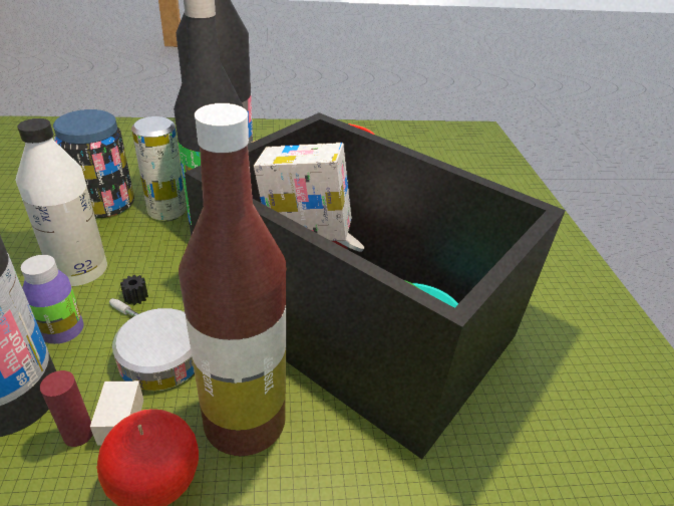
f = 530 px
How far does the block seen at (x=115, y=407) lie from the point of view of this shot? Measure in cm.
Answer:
46.0 centimetres or so.
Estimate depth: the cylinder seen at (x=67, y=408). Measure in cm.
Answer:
Maybe 42.7 centimetres.
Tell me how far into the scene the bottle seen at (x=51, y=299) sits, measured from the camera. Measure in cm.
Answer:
51.2 centimetres from the camera.
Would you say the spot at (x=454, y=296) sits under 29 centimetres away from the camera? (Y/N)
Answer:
N
